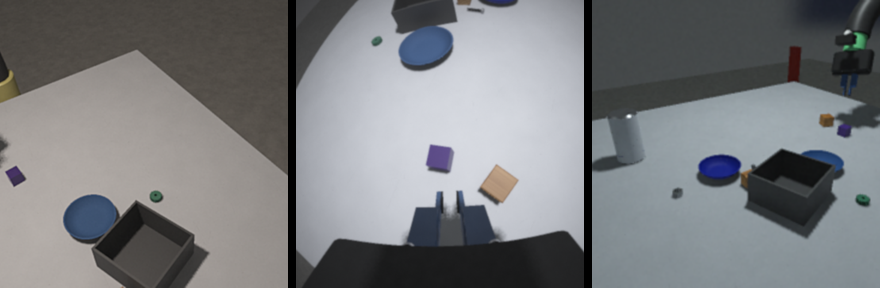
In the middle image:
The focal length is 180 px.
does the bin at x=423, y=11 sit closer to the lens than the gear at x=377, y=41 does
Yes
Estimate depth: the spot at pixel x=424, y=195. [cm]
It's about 23.4 centimetres away.
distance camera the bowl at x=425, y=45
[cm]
Roughly 30.1 centimetres from the viewpoint.
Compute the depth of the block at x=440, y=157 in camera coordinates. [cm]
It's roughly 21.5 centimetres from the lens.
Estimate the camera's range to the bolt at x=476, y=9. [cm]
Somewhere near 30.1 centimetres.
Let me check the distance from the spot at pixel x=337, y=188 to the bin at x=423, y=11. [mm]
It's about 355 millimetres.
